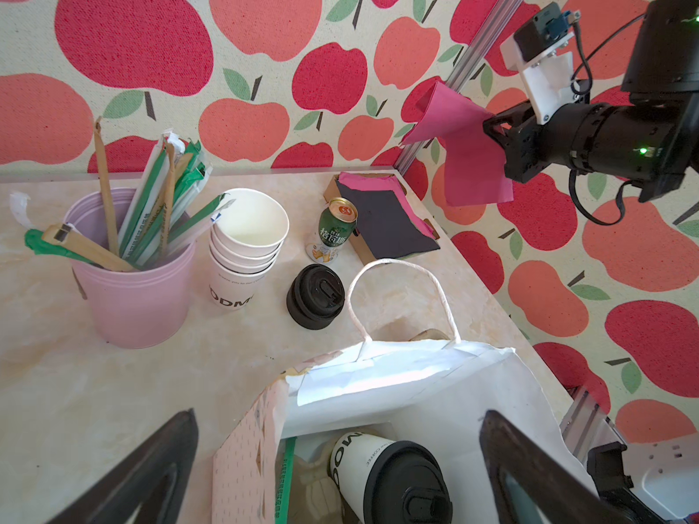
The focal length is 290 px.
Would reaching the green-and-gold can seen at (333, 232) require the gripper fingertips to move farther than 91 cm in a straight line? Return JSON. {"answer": false}
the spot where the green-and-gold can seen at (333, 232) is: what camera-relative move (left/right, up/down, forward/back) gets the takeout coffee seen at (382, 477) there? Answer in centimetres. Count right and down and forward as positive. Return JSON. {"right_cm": -4.7, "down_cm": -22.7, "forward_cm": 23.1}
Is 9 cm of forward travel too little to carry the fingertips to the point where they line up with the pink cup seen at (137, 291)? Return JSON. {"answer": true}
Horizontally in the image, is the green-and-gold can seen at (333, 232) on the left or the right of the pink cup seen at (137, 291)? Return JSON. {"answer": "right"}
